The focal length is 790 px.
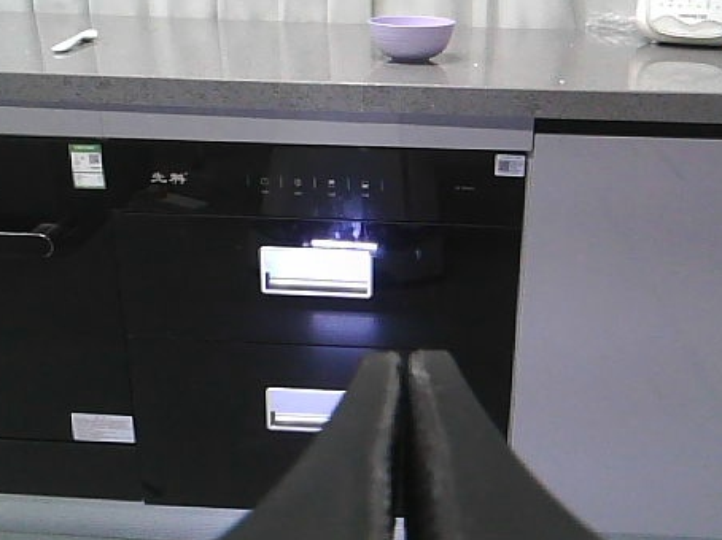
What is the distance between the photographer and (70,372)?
4.161 feet

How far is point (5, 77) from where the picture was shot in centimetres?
107.0

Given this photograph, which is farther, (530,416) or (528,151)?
(530,416)

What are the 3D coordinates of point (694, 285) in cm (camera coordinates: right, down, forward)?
(46.1, 2.2, 108.1)

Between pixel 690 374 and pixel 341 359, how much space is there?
512 millimetres

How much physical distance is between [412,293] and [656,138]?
1.301 ft

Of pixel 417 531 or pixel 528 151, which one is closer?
pixel 417 531

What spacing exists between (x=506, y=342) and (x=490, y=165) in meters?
0.272

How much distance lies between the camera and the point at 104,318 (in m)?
1.222

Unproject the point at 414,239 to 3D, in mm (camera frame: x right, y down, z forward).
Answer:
(75, -43, 1112)

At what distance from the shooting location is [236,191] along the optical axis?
111.3cm

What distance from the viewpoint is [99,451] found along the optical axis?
133.1 cm

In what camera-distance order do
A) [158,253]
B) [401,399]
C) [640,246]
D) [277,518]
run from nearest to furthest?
[277,518]
[401,399]
[640,246]
[158,253]

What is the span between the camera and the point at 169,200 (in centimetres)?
113.1

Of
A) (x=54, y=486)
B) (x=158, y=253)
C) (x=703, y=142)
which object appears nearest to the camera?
(x=703, y=142)

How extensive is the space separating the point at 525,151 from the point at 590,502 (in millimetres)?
587

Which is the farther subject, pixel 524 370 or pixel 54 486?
pixel 54 486

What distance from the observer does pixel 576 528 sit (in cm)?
7.5

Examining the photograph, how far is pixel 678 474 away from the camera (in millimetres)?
1218

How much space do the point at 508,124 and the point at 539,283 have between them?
0.237 metres

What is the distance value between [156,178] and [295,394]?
1.277 feet

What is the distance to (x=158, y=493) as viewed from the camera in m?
1.357

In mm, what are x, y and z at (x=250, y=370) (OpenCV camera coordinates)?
(-167, 153, 1235)
